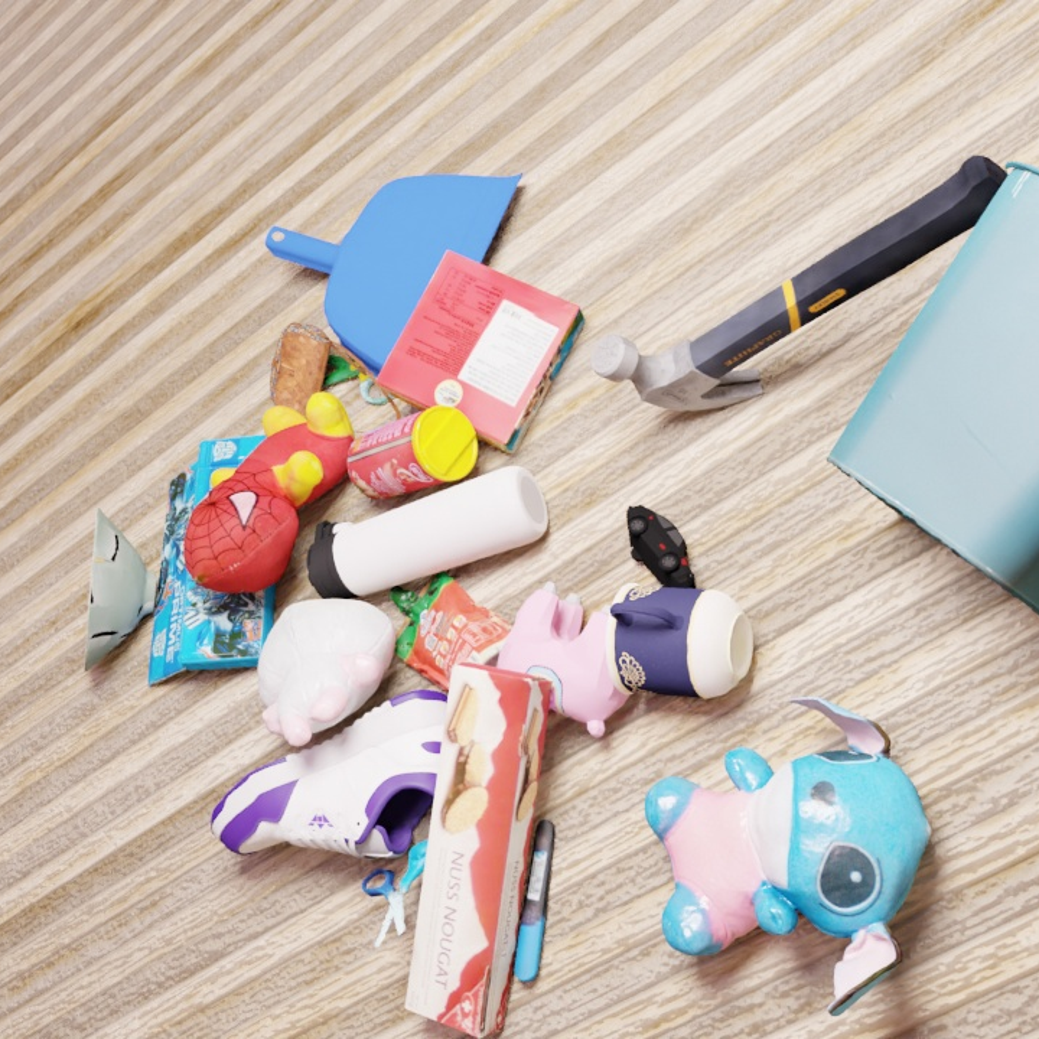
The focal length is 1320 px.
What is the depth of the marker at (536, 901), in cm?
102.8
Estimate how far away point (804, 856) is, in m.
0.840
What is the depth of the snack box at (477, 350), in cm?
121.3
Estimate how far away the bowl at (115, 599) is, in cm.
138.1
